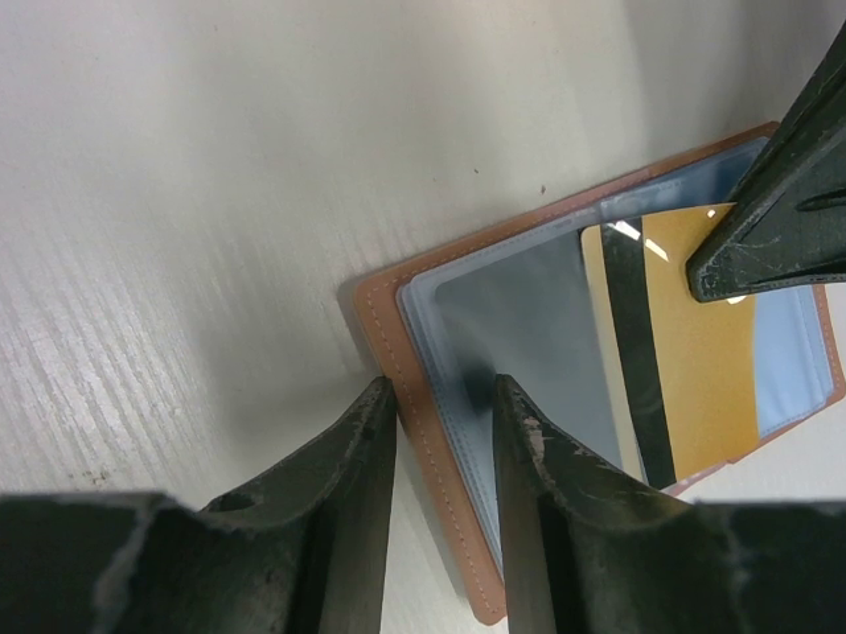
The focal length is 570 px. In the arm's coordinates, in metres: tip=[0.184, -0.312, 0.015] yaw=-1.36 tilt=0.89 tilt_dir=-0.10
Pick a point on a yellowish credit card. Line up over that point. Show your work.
Yellowish credit card: at (690, 357)
Spot straight below the gripper: (443, 389)
Offset right in the picture ≈ 0.080 m
Offset up in the picture ≈ 0.004 m
Picture right, in the arm's axes = (cos(yaw), sin(yaw)) = (cos(-1.36), sin(-1.36)) = (0.209, -0.978)
Picture up, in the arm's axes = (-sin(yaw), cos(yaw)) = (0.978, 0.209)
Move = offset right × picture right + offset up × picture up = 0.080 × (0.209, -0.978) + 0.004 × (0.978, 0.209) = (0.021, -0.077) m
Goal = tip + move = (0.184, -0.312) + (0.021, -0.077) = (0.205, -0.389) m
Length of the move = √(0.021² + (-0.077)²) = 0.080 m
Lined up before moving (within 0.02 m)? 0.080 ≥ 0.02, so no
